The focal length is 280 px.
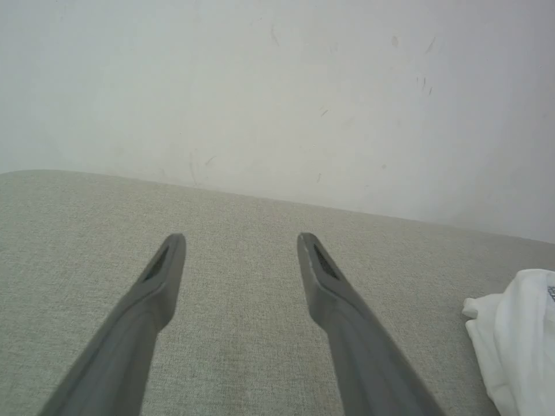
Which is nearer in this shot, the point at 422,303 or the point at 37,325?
the point at 37,325

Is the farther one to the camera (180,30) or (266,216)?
(180,30)

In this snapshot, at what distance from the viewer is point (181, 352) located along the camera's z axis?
0.619 feet

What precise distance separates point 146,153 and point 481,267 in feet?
2.016

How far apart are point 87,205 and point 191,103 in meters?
0.297

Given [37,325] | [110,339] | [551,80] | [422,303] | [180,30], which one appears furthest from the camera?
[551,80]

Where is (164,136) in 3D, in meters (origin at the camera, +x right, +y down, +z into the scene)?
(-0.233, -0.149, 0.568)

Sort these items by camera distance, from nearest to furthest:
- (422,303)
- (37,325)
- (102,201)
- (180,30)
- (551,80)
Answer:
(37,325) → (422,303) → (102,201) → (180,30) → (551,80)

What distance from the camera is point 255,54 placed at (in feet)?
1.681

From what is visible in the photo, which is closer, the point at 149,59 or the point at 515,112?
the point at 149,59

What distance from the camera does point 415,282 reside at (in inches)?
12.42

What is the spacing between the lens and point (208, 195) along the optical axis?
1.401 ft

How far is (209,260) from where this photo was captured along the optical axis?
27.8 centimetres

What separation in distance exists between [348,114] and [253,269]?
420 millimetres

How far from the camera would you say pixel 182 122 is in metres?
0.558

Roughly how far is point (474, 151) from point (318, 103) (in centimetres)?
36.0

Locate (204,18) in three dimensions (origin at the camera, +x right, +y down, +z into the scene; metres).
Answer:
(-0.124, -0.325, 0.479)

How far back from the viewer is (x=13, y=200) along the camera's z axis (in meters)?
0.319

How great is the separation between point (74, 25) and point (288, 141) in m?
0.437

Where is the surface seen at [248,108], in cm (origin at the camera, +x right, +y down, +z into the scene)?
(-5.8, -19.4, 55.7)

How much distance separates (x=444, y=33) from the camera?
1.734 feet

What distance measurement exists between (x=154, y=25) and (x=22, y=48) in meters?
0.251

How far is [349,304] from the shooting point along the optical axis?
2.89 inches
